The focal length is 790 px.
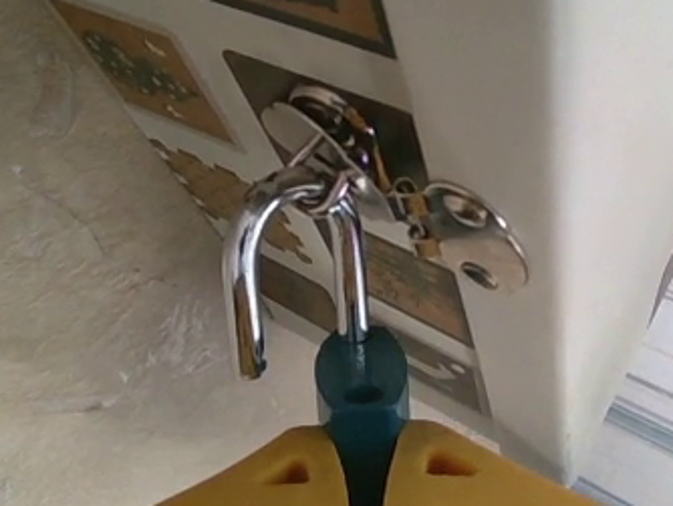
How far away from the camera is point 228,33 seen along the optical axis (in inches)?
3.29

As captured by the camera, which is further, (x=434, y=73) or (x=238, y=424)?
(x=238, y=424)

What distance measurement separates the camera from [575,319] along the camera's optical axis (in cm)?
9.7

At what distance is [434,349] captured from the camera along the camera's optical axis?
0.131 m

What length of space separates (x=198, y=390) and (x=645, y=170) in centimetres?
12.9

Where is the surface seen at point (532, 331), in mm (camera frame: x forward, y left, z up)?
(100, -25, -10)

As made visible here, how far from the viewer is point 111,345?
0.527 feet

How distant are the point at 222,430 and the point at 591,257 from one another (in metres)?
0.146

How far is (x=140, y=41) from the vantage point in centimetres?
10.3

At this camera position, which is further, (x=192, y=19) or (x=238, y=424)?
(x=238, y=424)

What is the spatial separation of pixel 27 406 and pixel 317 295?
0.057 m

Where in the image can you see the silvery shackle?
[349,271]

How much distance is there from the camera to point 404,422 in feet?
0.298

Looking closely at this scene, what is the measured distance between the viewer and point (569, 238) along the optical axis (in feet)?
0.259

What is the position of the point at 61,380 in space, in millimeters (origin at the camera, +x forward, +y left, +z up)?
(153, 52, -24)

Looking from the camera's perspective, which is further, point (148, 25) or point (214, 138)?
point (214, 138)

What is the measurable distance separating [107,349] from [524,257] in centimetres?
10.3

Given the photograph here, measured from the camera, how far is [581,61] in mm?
59
